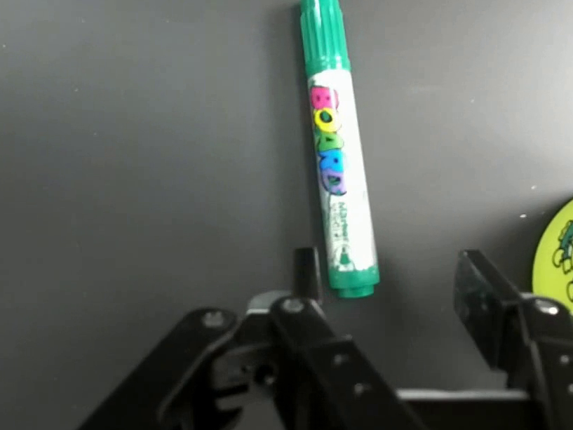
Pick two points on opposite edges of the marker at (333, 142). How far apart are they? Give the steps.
Real span ≈ 1.8 cm
Edges: (314, 145), (360, 140)
Span in pixels = √((360 - 314)² + (145 - 140)²) = 46 px
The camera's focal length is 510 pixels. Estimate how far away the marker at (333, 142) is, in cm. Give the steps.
Distance = focal length · real span / span in pixels = 510 · 1.8 / 46 = 20.0 cm
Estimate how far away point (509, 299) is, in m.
0.13
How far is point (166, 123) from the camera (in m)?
0.20
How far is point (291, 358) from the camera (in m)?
0.10
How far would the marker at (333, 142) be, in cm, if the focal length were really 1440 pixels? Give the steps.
Distance = focal length · real span / span in pixels = 1440 · 1.8 / 46 = 56.3 cm
